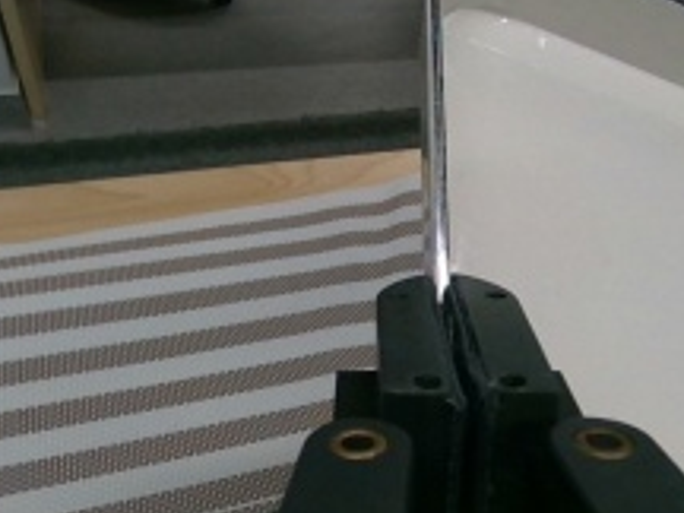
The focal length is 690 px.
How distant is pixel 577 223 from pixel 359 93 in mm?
1362

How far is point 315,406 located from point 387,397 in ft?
0.642

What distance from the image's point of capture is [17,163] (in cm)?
129.3

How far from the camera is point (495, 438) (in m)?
0.075

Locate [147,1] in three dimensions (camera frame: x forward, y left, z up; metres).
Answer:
(1.693, 0.463, 0.607)

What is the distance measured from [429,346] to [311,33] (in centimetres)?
167.3

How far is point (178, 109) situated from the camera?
140.8cm

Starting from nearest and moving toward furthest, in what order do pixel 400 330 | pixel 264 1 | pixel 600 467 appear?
pixel 600 467
pixel 400 330
pixel 264 1

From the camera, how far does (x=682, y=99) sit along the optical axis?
0.808ft

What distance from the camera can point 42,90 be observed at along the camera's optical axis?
1347 mm

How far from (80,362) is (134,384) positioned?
2.4 centimetres

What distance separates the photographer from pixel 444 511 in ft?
0.253

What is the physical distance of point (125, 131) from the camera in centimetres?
134.1

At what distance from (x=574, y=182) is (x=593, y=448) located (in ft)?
0.495

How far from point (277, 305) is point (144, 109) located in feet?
3.916

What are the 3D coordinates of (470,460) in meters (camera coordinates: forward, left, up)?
(0.080, -0.015, -0.024)

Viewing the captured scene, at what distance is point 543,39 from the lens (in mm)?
238

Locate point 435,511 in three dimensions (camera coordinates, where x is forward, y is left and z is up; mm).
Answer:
(77, -11, -29)

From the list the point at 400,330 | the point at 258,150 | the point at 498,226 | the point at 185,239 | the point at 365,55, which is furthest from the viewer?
the point at 365,55

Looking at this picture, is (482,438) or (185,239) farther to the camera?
(185,239)

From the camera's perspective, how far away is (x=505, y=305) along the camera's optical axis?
0.314ft

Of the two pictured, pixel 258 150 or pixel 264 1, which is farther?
pixel 264 1

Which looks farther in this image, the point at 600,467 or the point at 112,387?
the point at 112,387
